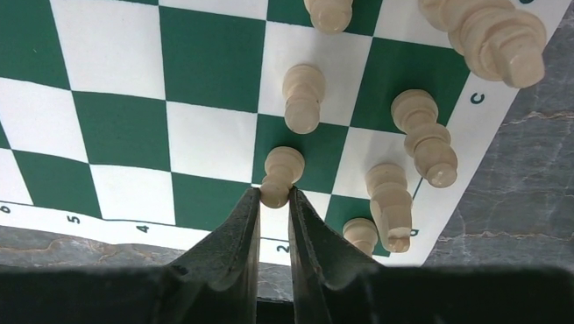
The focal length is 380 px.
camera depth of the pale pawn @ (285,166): 15.4 cm
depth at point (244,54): 13.5 cm
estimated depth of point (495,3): 9.2 cm
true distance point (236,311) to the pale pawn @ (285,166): 9.4 cm
